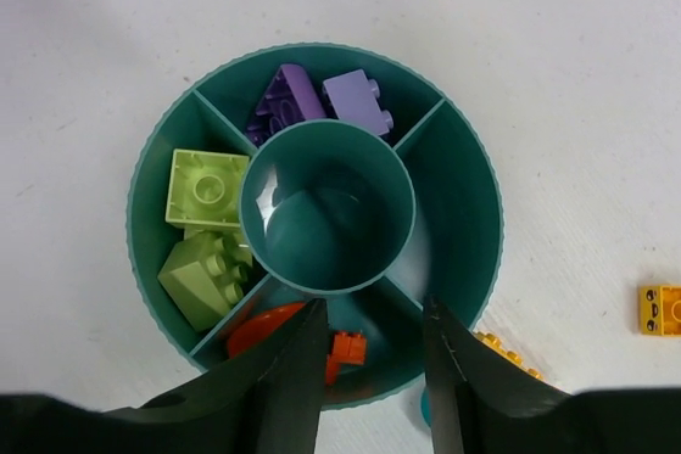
<question>Along the tool's pointing axis, how far past the tip is the yellow lego at <670, 309>?
A. 8.1 centimeters
B. 11.9 centimeters</question>
<answer>A</answer>
<question>If I wanted my jaws lined up with the yellow lego at <670, 309>, how far would I slide sideways?
A. left by 18.1 centimeters
B. right by 18.1 centimeters</question>
<answer>B</answer>
